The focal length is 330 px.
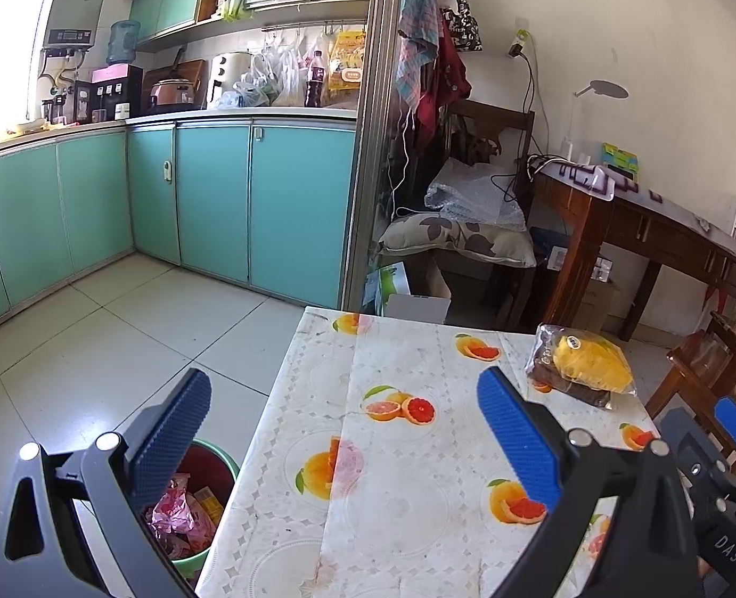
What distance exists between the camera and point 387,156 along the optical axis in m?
0.883

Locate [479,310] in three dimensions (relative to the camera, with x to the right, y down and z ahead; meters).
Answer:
(0.519, 0.056, 1.467)

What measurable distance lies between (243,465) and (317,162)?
97.9 centimetres

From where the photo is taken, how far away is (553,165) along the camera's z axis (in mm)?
781

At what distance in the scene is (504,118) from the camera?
1.192 metres

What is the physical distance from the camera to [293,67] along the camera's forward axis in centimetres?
111.1

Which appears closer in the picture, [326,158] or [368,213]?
[368,213]

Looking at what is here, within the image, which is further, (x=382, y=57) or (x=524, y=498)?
(x=382, y=57)

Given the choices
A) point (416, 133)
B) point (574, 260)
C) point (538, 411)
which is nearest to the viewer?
point (538, 411)

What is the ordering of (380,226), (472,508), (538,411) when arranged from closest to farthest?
(538,411)
(472,508)
(380,226)

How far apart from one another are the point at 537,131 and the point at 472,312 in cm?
88.9

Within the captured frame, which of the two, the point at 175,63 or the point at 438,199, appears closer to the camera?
the point at 438,199

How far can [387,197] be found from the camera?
41.08 inches

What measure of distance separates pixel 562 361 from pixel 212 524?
24.10 inches

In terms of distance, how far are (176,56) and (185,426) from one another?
238.7cm

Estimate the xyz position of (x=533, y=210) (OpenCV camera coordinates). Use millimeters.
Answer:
(783, -401, 1356)

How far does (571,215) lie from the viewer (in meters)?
0.663

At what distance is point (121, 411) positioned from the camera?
2.277ft

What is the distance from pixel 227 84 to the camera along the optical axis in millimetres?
1137

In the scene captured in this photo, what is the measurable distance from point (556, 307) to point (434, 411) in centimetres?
48.2

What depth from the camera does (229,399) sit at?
851mm

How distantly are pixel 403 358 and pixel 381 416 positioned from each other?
107mm

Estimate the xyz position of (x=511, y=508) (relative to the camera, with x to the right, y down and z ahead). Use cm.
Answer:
(13.8, 19.9, 24.1)
